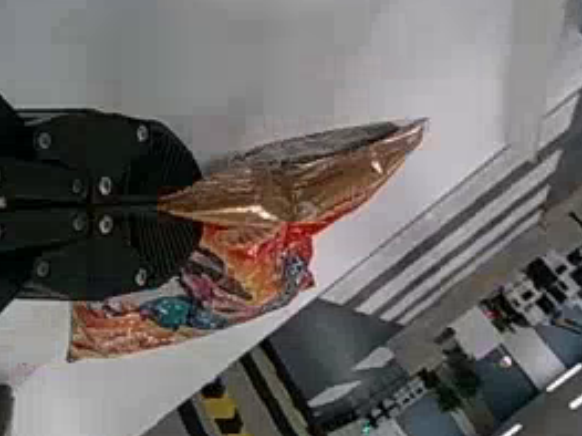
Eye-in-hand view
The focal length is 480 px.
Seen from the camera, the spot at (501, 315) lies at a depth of 9386 mm.
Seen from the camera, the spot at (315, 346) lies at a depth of 4329 mm.
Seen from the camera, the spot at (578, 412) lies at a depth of 8225 mm.
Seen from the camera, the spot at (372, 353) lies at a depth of 6566 mm.
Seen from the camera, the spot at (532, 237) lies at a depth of 6252 mm.
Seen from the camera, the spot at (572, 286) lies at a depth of 8737 mm.
